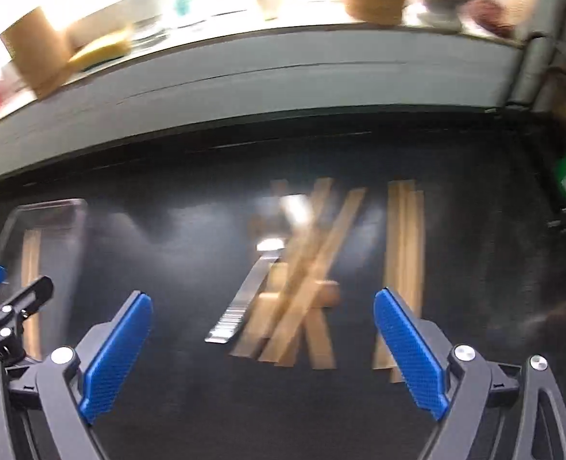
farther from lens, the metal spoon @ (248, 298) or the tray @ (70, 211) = The tray
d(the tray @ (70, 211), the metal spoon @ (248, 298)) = 309 mm
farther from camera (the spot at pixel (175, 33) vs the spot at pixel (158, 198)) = The spot at pixel (158, 198)
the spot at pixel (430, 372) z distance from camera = 74 mm
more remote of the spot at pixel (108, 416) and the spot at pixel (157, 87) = The spot at pixel (157, 87)
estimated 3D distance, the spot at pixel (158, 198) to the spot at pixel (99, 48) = 239 mm
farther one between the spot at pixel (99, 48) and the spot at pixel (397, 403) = The spot at pixel (99, 48)
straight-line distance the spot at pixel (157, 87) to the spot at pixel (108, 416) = 433 mm
